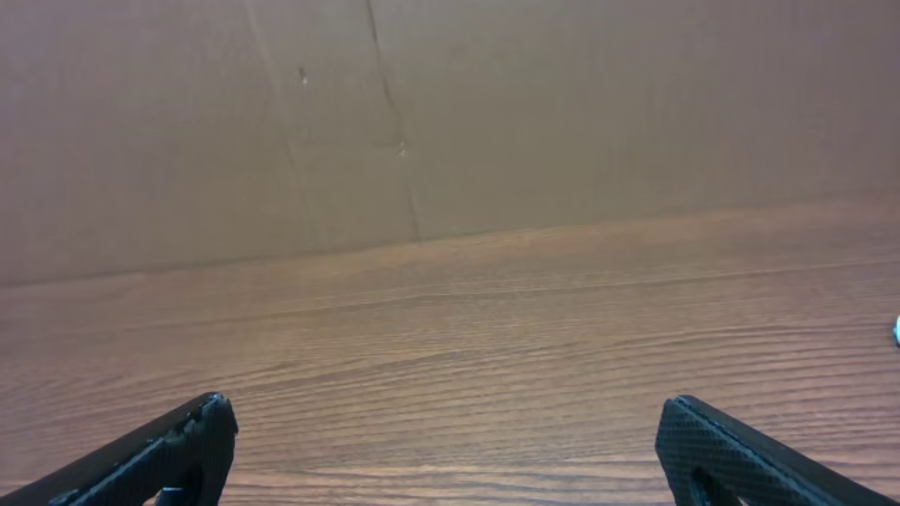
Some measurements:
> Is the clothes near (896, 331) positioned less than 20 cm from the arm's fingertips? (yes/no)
No
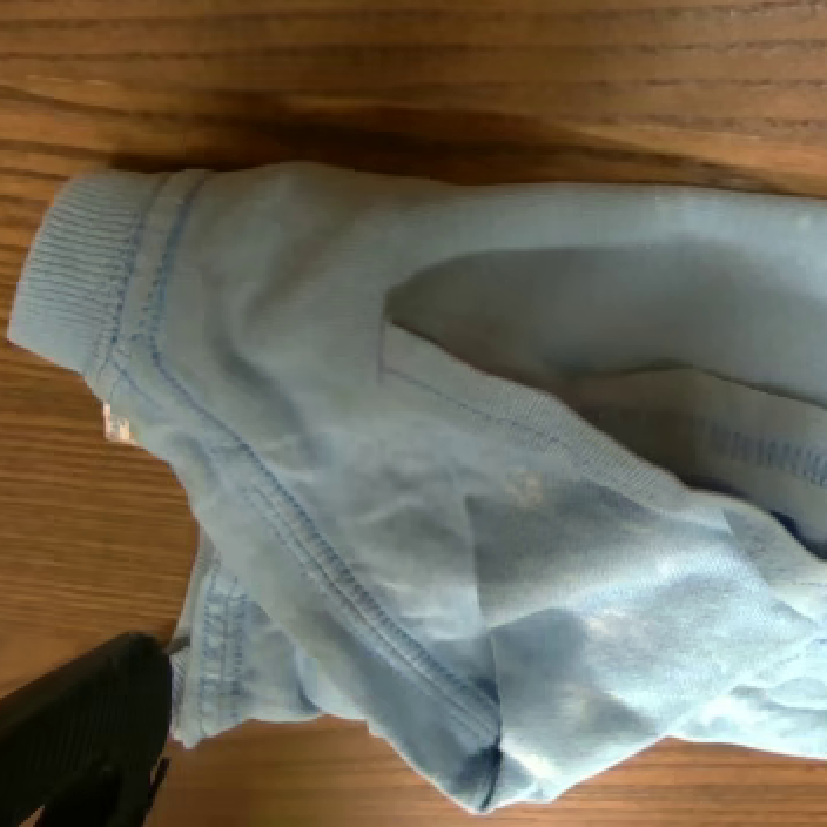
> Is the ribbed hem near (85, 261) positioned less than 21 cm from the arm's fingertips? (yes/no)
Yes
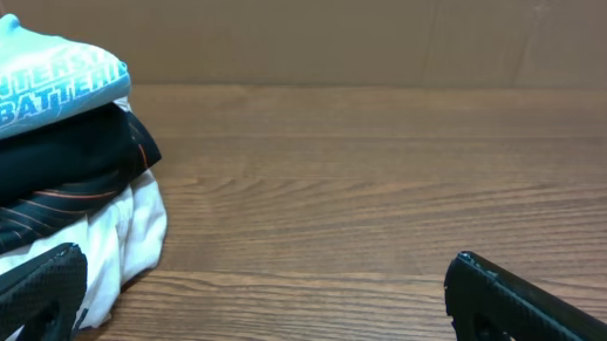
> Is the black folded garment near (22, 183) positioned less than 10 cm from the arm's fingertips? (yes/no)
No
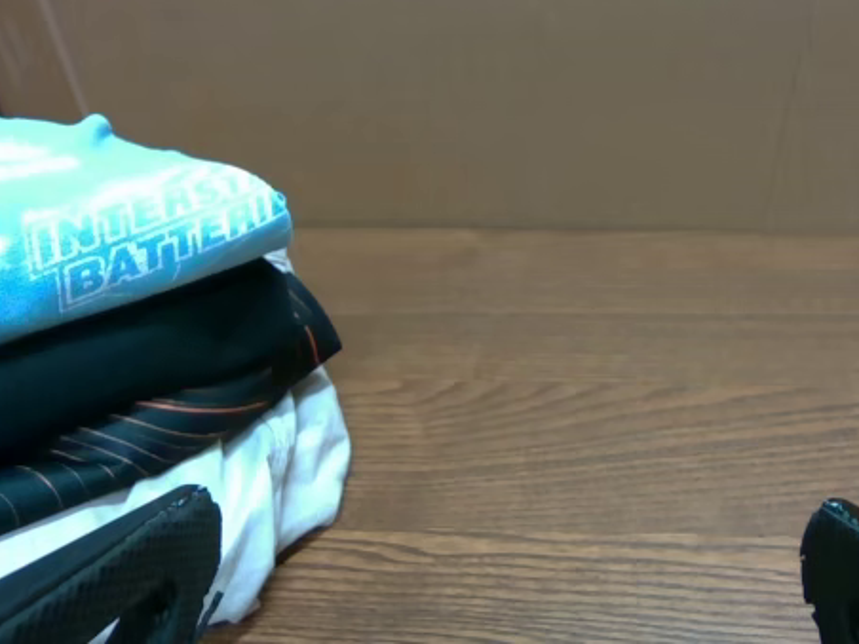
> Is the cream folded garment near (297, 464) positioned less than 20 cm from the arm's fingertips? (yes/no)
No
